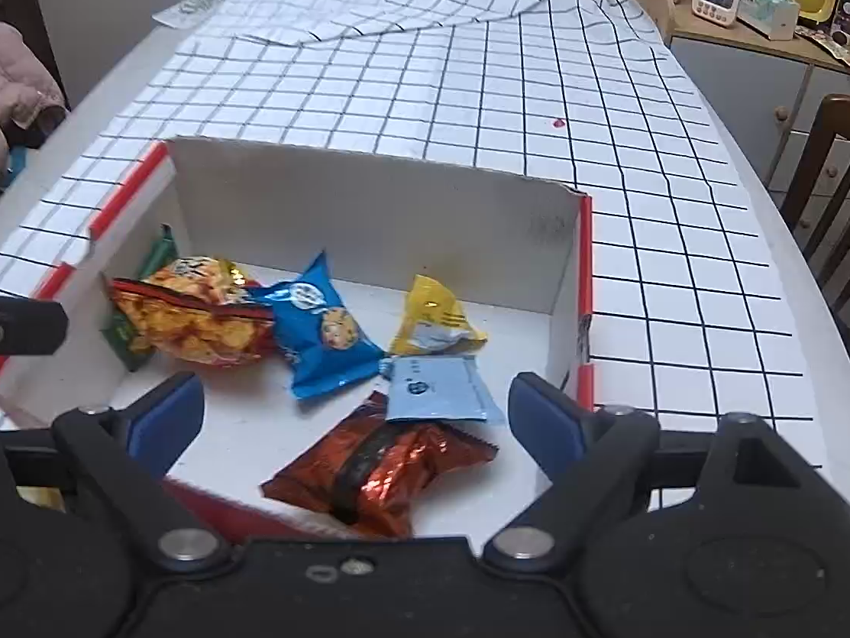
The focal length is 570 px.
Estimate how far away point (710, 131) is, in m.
0.554
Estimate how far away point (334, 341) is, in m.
0.332
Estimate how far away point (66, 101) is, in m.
1.308
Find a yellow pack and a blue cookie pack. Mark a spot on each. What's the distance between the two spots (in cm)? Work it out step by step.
Yellow pack: at (436, 322), depth ≈ 34.4 cm
Blue cookie pack: at (321, 339), depth ≈ 33.1 cm
Gap in the image plane ≈ 6.9 cm
Depth gap = 34.4 - 33.1 = 1.3 cm
Total distance = √(gap in the image plane² + depth gap²) = √(6.9² + 1.3²) = 7.0 cm
